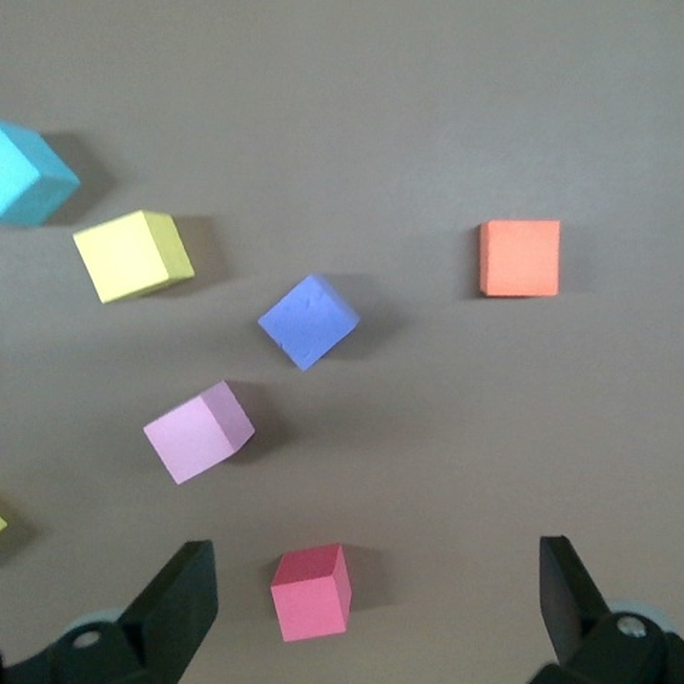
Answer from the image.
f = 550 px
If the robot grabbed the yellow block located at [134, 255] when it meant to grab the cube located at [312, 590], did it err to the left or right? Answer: left
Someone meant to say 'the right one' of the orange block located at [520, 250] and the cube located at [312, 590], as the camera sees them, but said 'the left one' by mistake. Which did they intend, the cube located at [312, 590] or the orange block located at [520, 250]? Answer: the orange block
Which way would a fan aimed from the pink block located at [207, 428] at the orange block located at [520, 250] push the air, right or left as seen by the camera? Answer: right
